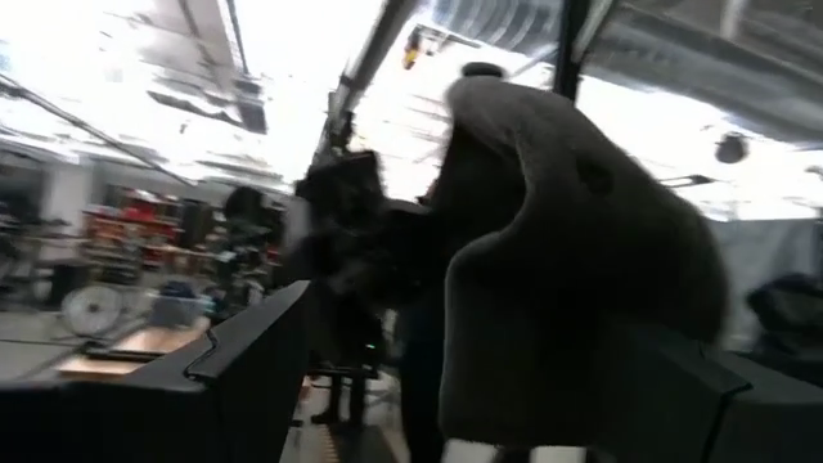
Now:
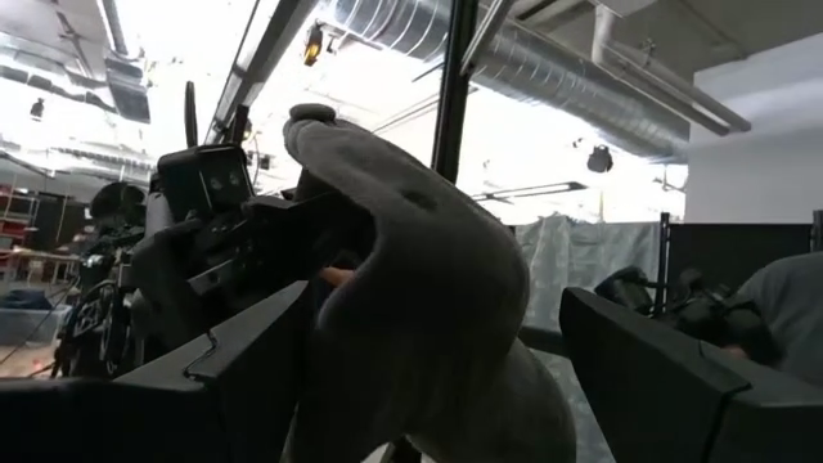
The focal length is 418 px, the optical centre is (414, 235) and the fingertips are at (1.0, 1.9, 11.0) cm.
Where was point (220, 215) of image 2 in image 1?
[356, 220]
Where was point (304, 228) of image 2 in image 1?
[437, 233]
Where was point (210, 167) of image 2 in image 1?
[349, 176]
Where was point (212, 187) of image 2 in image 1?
[350, 194]
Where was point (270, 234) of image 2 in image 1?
[404, 239]
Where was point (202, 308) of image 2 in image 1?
[337, 307]
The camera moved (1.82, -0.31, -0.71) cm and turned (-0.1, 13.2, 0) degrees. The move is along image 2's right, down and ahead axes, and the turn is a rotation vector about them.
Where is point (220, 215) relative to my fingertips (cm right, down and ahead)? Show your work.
In image 1: (356, 220)
Lens distortion: small, but the shift is too small to rely on once the turn is undone
Depth ≈ 26.6 cm
Right of the camera = (x - centre x) × depth / focal length = (220 - 414) × 26.6 / 418 = -12.3 cm
Down from the camera = (y - centre y) × depth / focal length = (215 - 235) × 26.6 / 418 = -1.3 cm
From the fingertips = (right, down, depth) - fingertips = (-12.3, -1.3, 26.6) - (1.0, 1.9, 11.0) = (-13.3, -3.2, 15.6) cm
Would closing now pinch that exact spot? no
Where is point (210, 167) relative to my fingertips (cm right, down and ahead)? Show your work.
In image 1: (349, 176)
Lens distortion: small, but the shift is too small to rely on once the turn is undone
Depth ≈ 27.4 cm
Right of the camera = (x - centre x) × depth / focal length = (210 - 414) × 27.4 / 418 = -13.4 cm
Down from the camera = (y - centre y) × depth / focal length = (167 - 235) × 27.4 / 418 = -4.5 cm
From the fingertips = (right, down, depth) - fingertips = (-13.4, -4.5, 27.4) - (1.0, 1.9, 11.0) = (-14.4, -6.4, 16.4) cm
Would closing now pinch that exact spot? no
